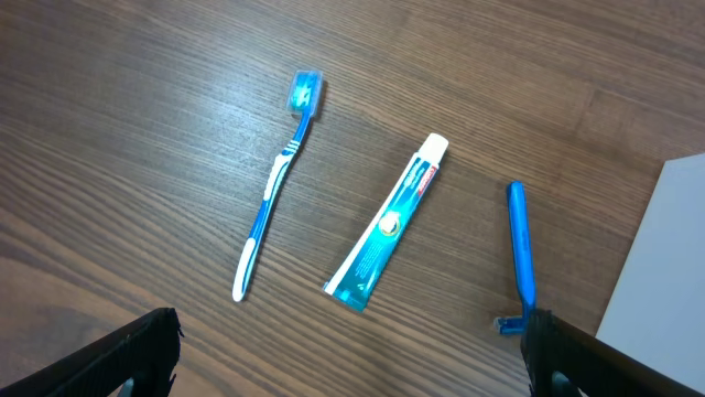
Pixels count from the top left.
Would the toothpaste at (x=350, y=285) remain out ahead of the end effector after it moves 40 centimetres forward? no
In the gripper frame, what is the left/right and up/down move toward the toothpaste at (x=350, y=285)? left by 0.1 centimetres, down by 10.3 centimetres
